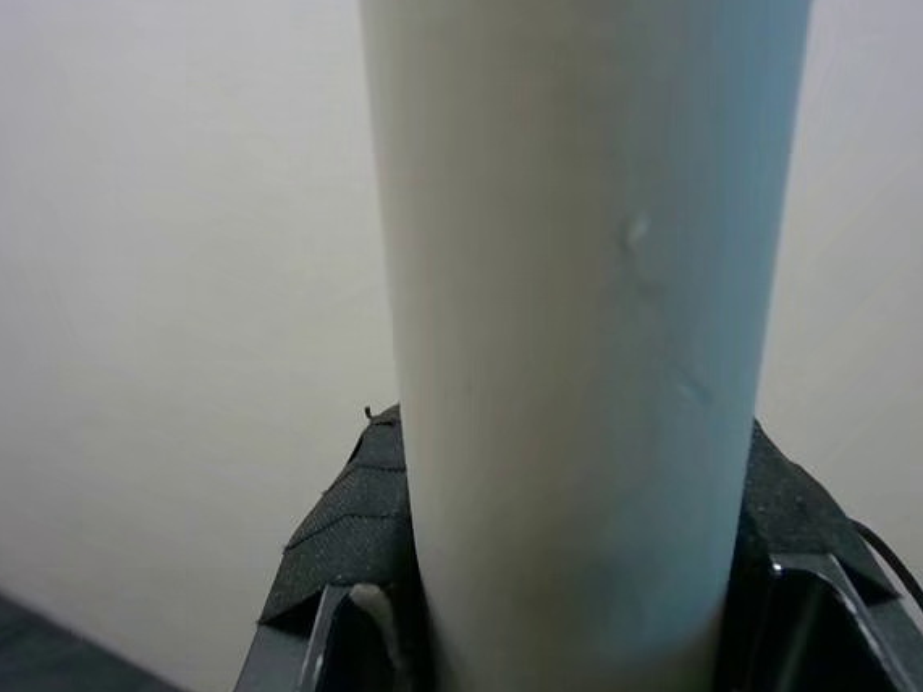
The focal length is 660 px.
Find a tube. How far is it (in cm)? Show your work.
Location: (584, 335)
Opposite edges: (395, 334), (763, 334)
Span in pixels = 763 − 395 = 368 px
Real span ≈ 3.3 cm
Depth = focal length × real span / span in pixels = 660 × 3.3 / 368 = 5.9 cm
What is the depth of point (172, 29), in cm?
38.2
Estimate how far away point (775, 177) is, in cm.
5.7
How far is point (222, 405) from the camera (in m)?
0.428
